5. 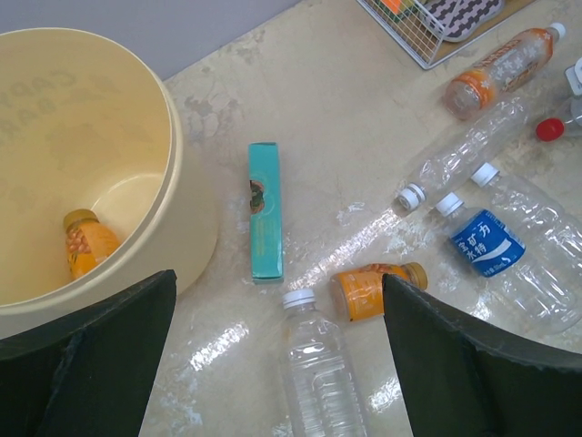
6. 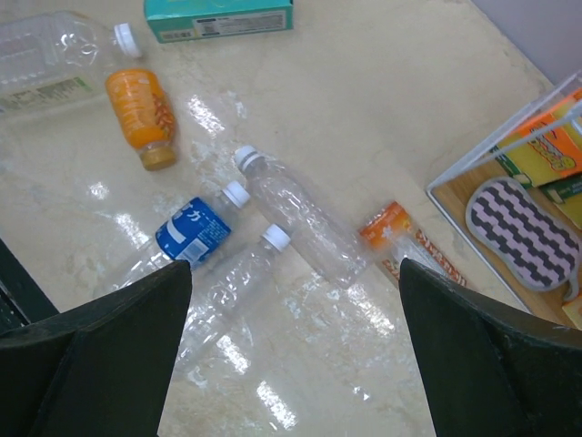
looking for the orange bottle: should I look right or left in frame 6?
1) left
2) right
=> 1
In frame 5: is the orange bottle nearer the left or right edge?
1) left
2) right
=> 1
